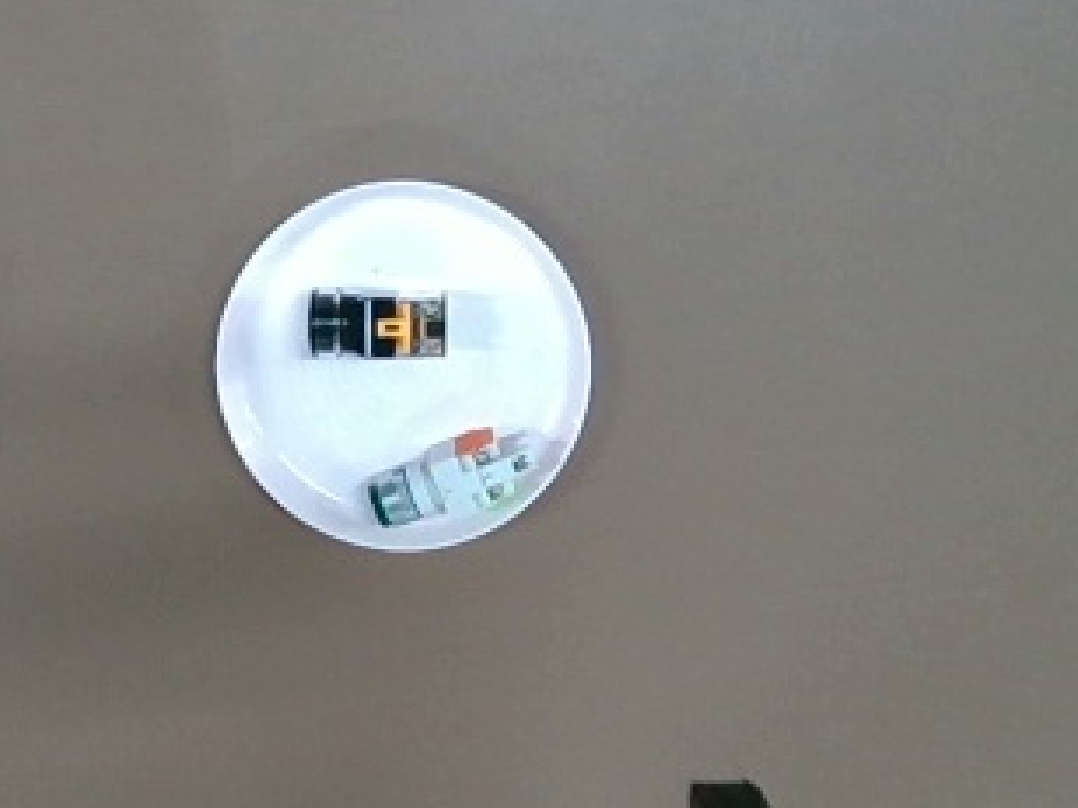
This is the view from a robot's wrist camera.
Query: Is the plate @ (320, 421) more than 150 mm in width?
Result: Yep.
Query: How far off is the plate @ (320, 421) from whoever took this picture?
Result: That's 685 mm.
